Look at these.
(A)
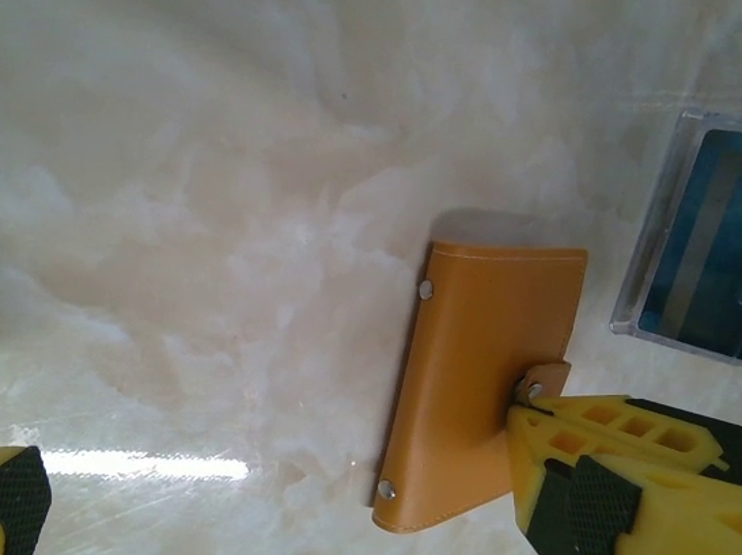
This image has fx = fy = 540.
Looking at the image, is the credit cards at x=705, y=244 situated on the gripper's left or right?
right
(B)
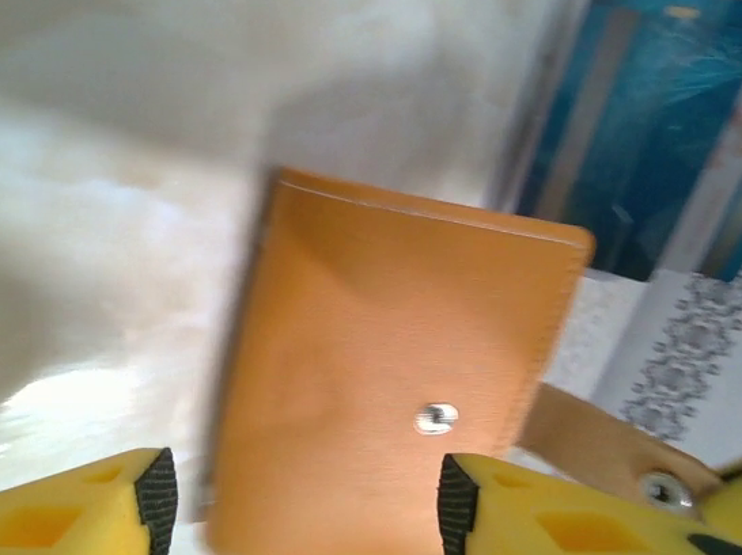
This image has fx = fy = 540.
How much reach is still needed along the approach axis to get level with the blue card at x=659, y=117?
4.5 inches
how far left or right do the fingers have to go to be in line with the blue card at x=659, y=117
4.6 inches right
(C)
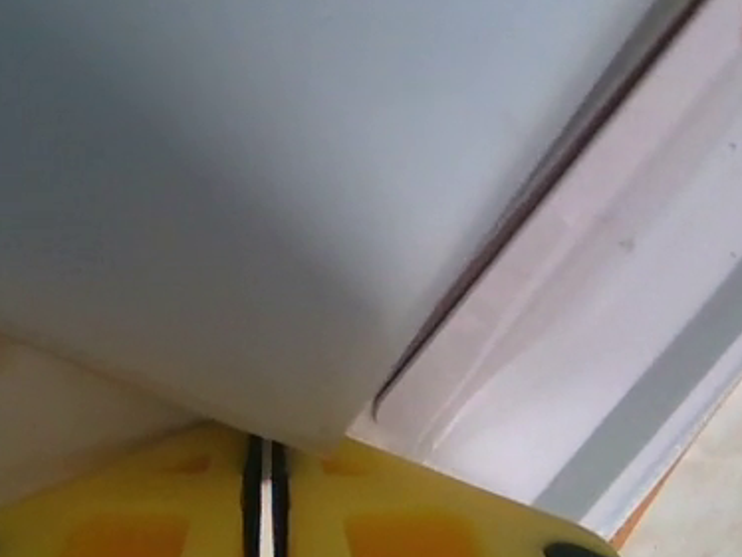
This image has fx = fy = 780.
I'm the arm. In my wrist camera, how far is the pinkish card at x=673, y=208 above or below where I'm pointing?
1.0 inches up
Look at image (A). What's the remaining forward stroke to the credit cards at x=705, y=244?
5.8 inches
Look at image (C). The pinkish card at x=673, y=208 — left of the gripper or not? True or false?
false
